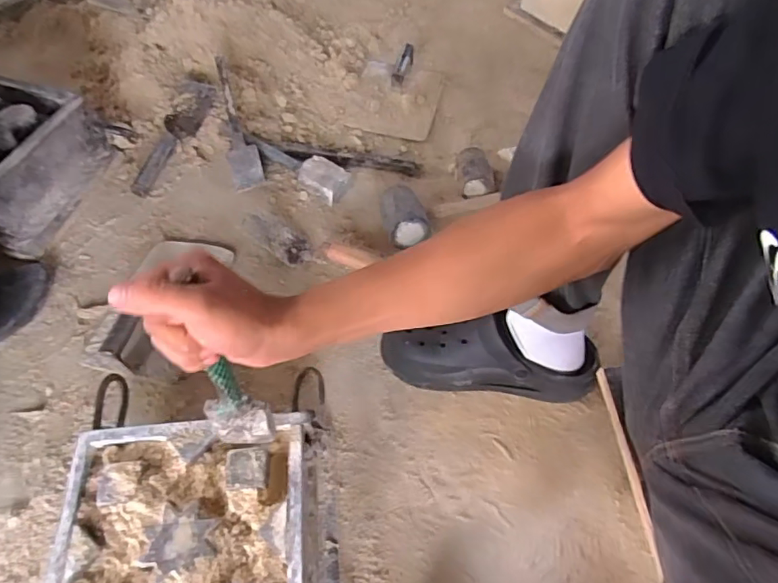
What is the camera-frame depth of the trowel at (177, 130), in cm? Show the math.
Edge pixels: (203, 82), (144, 196)
Actual span across the view ≈ 23.0 cm
Span in pixels = sqrt((203 - 144)^2 + (196 - 82)^2) = 128 px
Focal length ≈ 510 px
Depth = focal length * actual span / span in pixels = 510 * 23.0 / 128 = 91.6 cm
